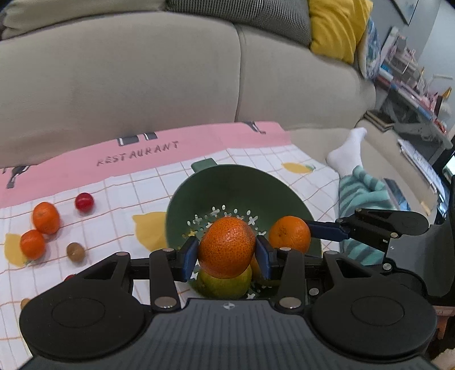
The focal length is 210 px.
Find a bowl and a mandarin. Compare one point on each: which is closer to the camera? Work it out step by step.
Bowl: at (242, 184), depth ≈ 31.0 cm
Mandarin: at (226, 247), depth ≈ 12.8 cm
Depths: 12.8 < 31.0
Answer: mandarin
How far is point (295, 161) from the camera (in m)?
0.494
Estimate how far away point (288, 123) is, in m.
0.645
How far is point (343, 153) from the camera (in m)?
0.518
